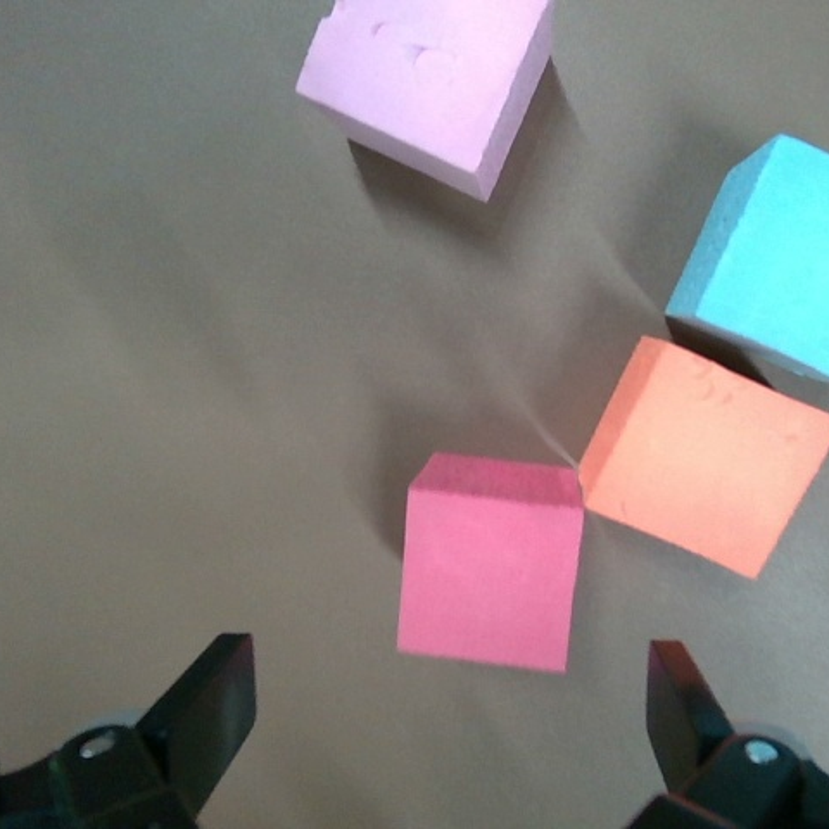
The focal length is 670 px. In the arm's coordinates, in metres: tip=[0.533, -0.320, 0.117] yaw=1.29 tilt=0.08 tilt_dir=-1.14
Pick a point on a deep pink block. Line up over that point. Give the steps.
Deep pink block: at (494, 558)
Where the gripper would land: (475, 579)
Gap right in the picture ~ 0.006 m
Gap up in the picture ~ 0.007 m
Picture right, in the arm's axes = (cos(yaw), sin(yaw)) = (cos(1.29), sin(1.29)) = (0.277, 0.961)
Picture up, in the arm's axes = (-sin(yaw), cos(yaw)) = (-0.961, 0.277)
Move = gap right * picture right + gap up * picture up = 0.006 * (0.277, 0.961) + 0.007 * (-0.961, 0.277) = (-0.005, 0.008) m
Target = tip + move = (0.533, -0.320) + (-0.005, 0.008) = (0.528, -0.312) m
Distance to move = sqrt((-0.005)**2 + 0.008**2) = 0.009 m
Lined up before moving (within 0.02 m)? 0.009 < 0.02, so yes
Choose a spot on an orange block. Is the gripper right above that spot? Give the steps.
Orange block: at (707, 451)
Where the gripper would land: (475, 579)
Gap right in the picture ~ 0.076 m
Gap up in the picture ~ 0.044 m
Picture right, in the arm's axes = (cos(yaw), sin(yaw)) = (cos(1.29), sin(1.29)) = (0.277, 0.961)
Picture up, in the arm's axes = (-sin(yaw), cos(yaw)) = (-0.961, 0.277)
Move = gap right * picture right + gap up * picture up = 0.076 * (0.277, 0.961) + 0.044 * (-0.961, 0.277) = (-0.021, 0.085) m
Target = tip + move = (0.533, -0.320) + (-0.021, 0.085) = (0.512, -0.235) m
Distance to move = sqrt((-0.021)**2 + 0.085**2) = 0.088 m
Lined up (within 0.02 m)? 0.088 >= 0.02, so no
